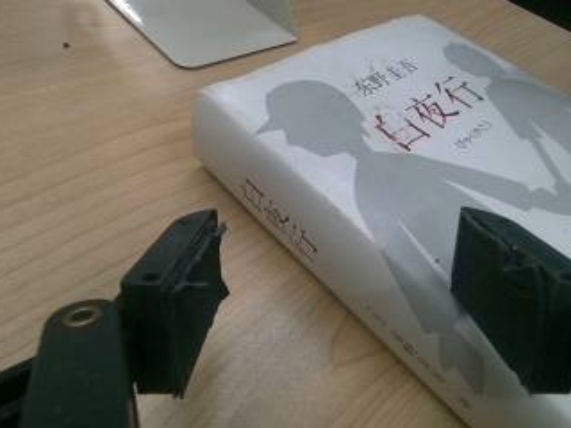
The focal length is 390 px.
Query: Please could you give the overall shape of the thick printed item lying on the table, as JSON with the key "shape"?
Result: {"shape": "rectangular block"}
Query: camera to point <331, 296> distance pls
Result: Depth: 142 millimetres.
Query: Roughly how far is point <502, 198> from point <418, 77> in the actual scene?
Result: 74 millimetres
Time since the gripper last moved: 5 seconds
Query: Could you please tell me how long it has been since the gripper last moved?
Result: It has been 5 seconds since the gripper last moved.
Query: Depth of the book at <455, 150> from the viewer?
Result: Maybe 141 millimetres.
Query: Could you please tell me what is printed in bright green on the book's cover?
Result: Nothing on the cover is bright green; the large title characters are red.
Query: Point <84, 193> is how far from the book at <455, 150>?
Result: It comes to 142 millimetres.
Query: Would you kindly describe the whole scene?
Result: A thick, pale paperback with grey silhouettes and East Asian characters on it lies on a light wood-grain surface. Two dark gripper fingers reach in from the lower left and the right, and part of a smooth, pale object with a rounded corner is visible at the top.
